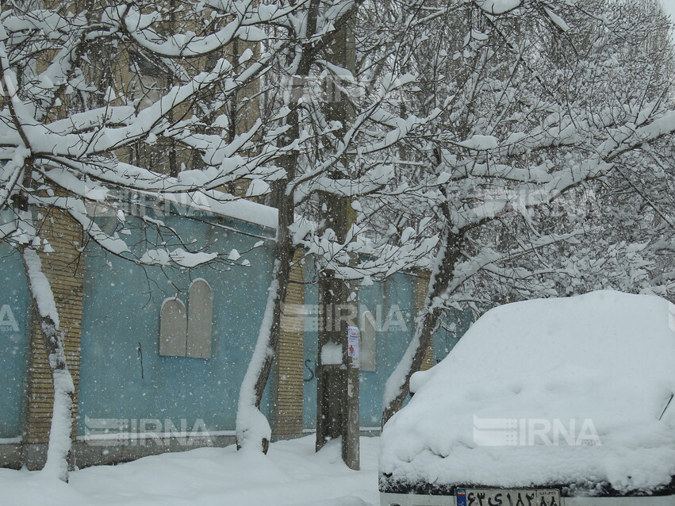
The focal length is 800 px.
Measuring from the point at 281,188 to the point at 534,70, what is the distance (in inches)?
199

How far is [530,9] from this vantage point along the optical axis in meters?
10.4

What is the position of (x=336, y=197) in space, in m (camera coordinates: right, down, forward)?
(-0.01, -0.70, 10.12)

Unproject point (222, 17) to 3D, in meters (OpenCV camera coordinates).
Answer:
(-1.15, -2.36, 8.05)

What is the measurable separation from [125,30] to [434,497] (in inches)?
158

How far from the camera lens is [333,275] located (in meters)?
9.92

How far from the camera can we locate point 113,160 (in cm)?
669

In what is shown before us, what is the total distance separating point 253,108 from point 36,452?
1251cm

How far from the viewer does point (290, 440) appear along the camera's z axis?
11868 millimetres

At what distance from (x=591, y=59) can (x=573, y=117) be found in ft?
14.2

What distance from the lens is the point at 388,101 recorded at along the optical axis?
9.36 m

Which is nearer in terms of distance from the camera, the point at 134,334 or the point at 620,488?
the point at 620,488

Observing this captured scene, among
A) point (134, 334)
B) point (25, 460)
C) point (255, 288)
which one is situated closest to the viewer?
point (25, 460)

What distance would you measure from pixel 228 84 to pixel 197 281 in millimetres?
5373

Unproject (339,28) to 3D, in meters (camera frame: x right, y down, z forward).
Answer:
(0.02, -2.80, 10.07)

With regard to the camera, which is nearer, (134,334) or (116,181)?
(116,181)

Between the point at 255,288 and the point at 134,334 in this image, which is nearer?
the point at 134,334

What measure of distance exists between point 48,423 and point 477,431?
6.03 metres

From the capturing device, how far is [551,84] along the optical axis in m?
13.4

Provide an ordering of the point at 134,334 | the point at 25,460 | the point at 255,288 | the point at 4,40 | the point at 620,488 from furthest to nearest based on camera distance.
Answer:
1. the point at 255,288
2. the point at 134,334
3. the point at 25,460
4. the point at 4,40
5. the point at 620,488

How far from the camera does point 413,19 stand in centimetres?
1044

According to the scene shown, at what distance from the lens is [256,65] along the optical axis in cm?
711

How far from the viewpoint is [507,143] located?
10364 mm
